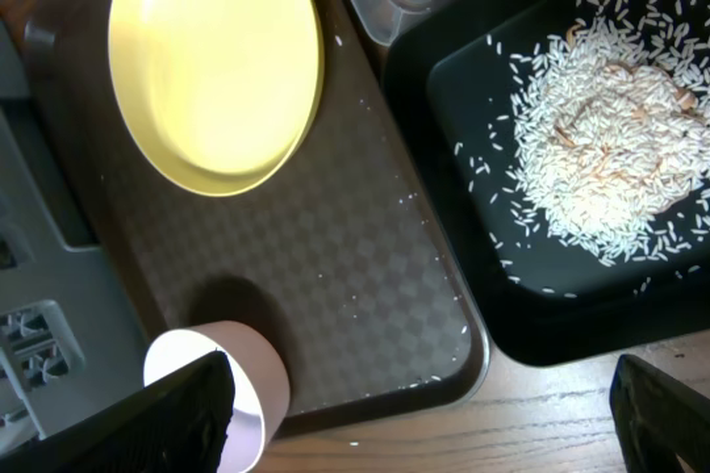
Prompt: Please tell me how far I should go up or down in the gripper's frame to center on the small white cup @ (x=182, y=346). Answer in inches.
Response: For the arm to point straight at the small white cup @ (x=182, y=346), its up/down shift in the gripper's frame is 5.2 inches down.

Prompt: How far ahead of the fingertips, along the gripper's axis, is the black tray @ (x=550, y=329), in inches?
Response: 5.3 inches along the approach axis.

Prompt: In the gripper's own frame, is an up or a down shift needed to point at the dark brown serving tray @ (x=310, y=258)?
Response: In the gripper frame, the vertical direction toward the dark brown serving tray @ (x=310, y=258) is down.

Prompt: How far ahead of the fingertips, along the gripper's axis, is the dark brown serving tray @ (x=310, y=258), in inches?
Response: 8.0 inches along the approach axis.

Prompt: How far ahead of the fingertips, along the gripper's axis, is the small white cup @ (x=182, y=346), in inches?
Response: 6.9 inches along the approach axis.

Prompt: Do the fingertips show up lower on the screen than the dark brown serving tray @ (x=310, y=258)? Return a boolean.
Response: True.

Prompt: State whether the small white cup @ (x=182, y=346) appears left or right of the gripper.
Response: My answer: left.

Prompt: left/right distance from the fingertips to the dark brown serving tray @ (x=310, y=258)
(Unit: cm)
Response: Roughly 7.8 centimeters left for the dark brown serving tray @ (x=310, y=258).

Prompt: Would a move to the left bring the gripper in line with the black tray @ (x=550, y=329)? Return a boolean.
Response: false

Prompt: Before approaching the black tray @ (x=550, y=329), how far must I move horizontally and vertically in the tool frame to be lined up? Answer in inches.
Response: To center the black tray @ (x=550, y=329) on the tool axis, the gripper moves 3.1 inches right and 3.3 inches down.

